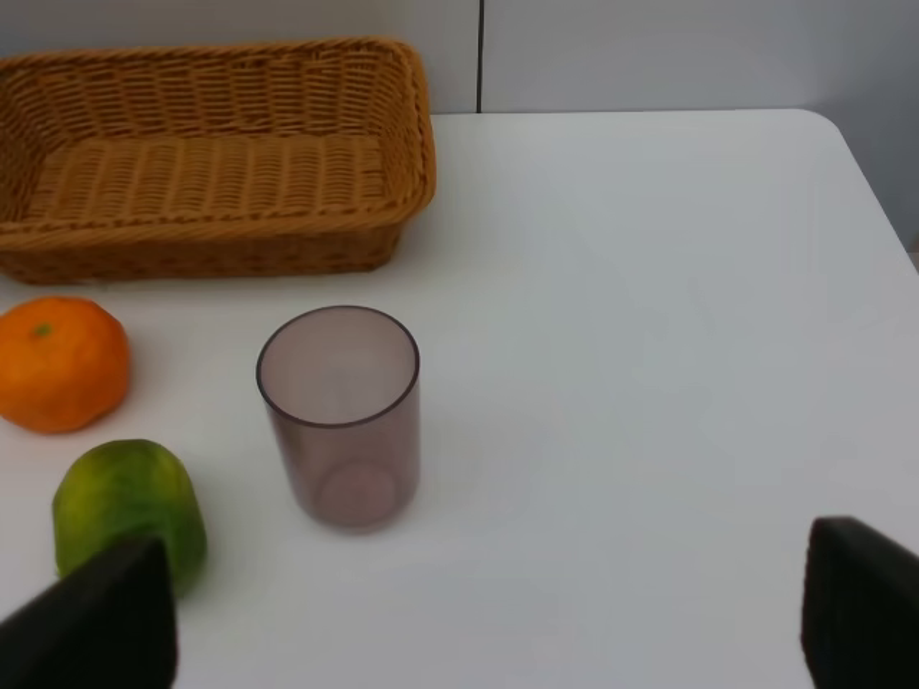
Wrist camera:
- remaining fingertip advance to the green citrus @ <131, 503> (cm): 21.8
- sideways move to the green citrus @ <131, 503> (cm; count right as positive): -14.1
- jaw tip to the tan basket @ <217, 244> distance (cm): 42.4
